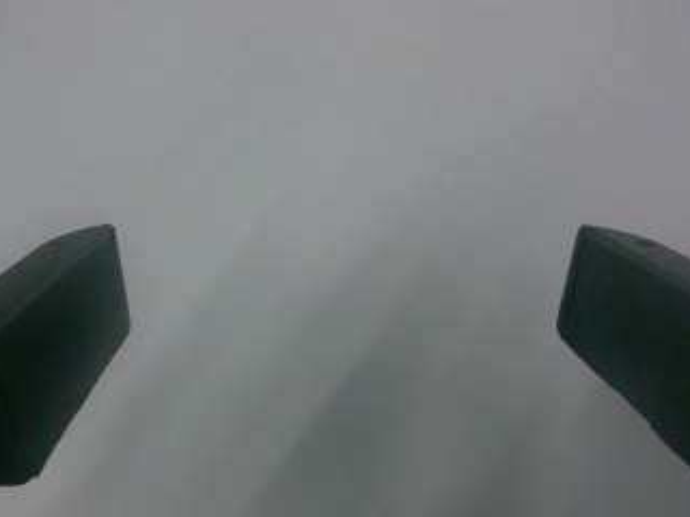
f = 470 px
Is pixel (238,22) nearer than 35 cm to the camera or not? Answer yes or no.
yes
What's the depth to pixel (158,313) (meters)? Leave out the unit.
0.162
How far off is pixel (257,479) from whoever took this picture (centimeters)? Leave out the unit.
13.1
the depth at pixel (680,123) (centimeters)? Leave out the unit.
14.2
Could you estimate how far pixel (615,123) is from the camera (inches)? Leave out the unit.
5.8
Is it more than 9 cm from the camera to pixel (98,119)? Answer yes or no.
yes
